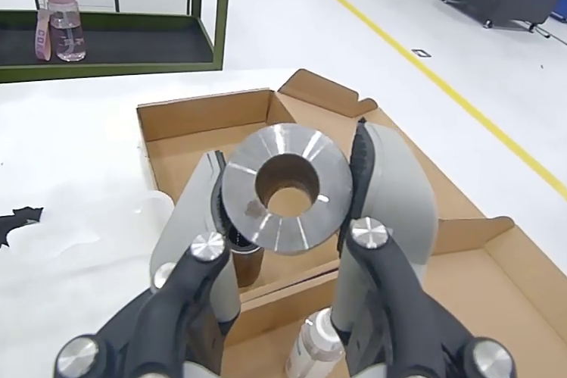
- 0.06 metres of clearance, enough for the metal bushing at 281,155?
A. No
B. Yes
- B
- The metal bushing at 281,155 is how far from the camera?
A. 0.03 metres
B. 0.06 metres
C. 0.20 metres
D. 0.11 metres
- D
